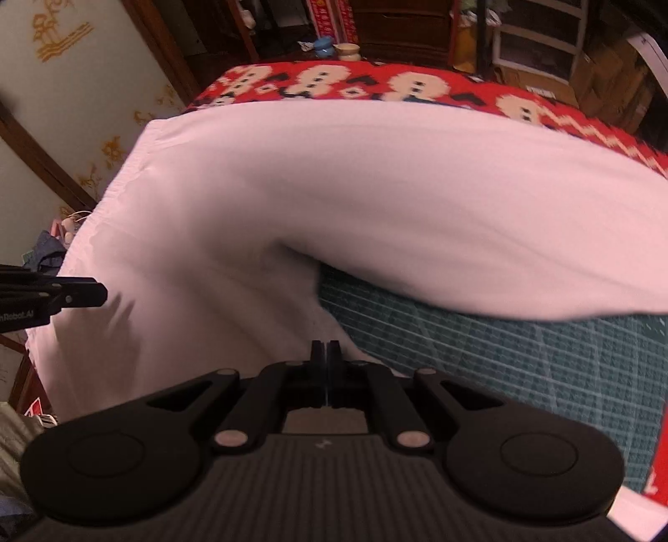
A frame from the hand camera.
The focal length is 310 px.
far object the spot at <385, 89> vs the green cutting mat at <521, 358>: the spot at <385, 89>
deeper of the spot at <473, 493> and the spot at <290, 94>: the spot at <290, 94>
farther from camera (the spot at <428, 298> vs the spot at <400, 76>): the spot at <400, 76>
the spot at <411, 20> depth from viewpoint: 100.4 cm
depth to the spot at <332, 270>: 23.0 cm
